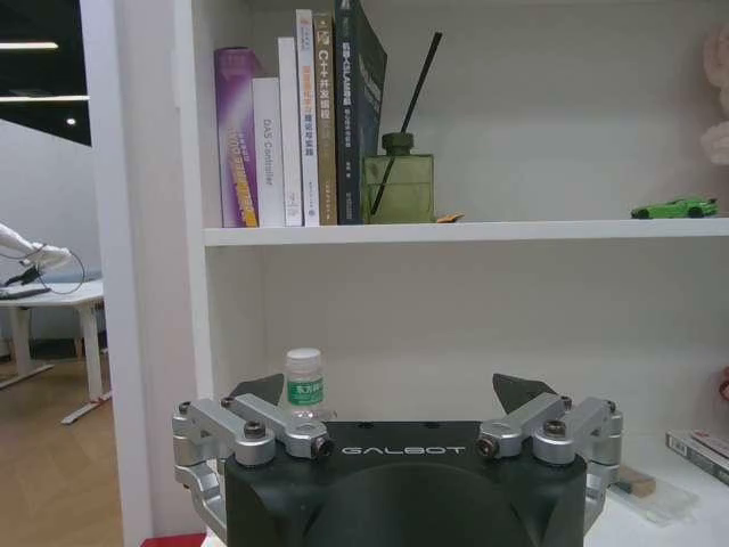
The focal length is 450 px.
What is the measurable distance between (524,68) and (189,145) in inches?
19.84

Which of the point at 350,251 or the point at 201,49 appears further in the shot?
the point at 350,251

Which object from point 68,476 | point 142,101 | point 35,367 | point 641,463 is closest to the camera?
point 641,463

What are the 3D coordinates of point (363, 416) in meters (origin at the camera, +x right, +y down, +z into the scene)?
(-0.004, 0.223, 0.736)

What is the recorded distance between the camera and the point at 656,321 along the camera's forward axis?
71.2 cm

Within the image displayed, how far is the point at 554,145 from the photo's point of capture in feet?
2.247

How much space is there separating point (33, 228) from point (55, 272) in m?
0.825

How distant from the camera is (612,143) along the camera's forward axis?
2.240 ft

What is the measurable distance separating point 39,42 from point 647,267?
4.581 meters

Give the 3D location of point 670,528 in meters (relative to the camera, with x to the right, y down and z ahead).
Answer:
(0.343, 0.280, 0.505)

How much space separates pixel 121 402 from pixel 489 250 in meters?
0.646

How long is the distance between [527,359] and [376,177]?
387 mm

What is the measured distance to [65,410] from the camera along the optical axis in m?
2.824

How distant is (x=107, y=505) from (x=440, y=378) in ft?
5.891

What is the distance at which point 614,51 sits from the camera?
2.189 feet

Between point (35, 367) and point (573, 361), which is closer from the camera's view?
point (573, 361)

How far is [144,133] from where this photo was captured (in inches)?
27.83

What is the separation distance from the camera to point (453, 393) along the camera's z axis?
0.731 metres

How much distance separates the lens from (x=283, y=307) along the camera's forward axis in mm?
721

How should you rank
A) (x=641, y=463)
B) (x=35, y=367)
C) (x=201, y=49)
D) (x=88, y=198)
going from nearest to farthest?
(x=201, y=49), (x=641, y=463), (x=35, y=367), (x=88, y=198)

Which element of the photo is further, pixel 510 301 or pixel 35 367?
pixel 35 367

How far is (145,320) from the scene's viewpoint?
742mm

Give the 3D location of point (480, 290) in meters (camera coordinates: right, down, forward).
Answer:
(0.180, 0.016, 0.712)
